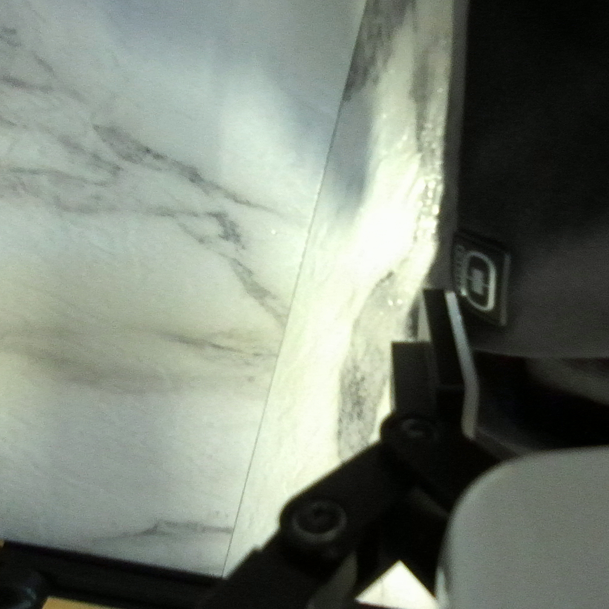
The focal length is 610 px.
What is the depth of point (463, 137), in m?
0.154
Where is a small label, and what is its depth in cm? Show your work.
Pixel: (481, 259)
Opposite edges: (477, 315), (481, 239)
Apparent span = sqrt((481 - 477)^2 + (315 - 239)^2) = 76 px
Physical span ≈ 2.1 cm
Distance = focal length * physical span / apparent span = 610 * 2.1 / 76 = 16.9 cm
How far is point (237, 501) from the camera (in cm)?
25.2
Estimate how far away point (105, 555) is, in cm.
27.7
